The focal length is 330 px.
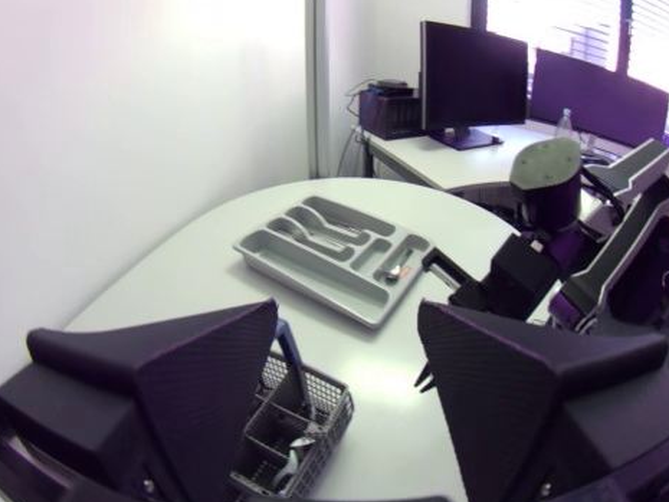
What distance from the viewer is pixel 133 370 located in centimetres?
4.1

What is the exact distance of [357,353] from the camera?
1.723 ft

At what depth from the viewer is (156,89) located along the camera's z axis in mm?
644

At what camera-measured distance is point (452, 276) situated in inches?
10.65

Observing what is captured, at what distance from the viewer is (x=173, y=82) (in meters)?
0.684

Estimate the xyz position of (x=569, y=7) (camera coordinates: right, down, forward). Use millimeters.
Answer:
(1626, -1656, 1329)

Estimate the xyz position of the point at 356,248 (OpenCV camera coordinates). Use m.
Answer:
(0.045, -0.006, 0.685)

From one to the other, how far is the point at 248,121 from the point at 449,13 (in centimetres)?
154.5

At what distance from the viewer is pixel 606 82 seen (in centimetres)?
109.3

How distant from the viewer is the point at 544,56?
1.188 meters

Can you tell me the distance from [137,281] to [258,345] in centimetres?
72.8

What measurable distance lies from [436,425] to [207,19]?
106.6 centimetres

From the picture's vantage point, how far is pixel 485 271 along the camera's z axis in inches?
26.57

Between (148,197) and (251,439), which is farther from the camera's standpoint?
(148,197)

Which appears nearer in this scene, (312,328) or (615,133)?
(312,328)

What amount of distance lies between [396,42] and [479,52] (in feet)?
2.937

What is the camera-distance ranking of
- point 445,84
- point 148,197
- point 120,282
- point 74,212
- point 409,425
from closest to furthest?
point 409,425
point 74,212
point 120,282
point 148,197
point 445,84
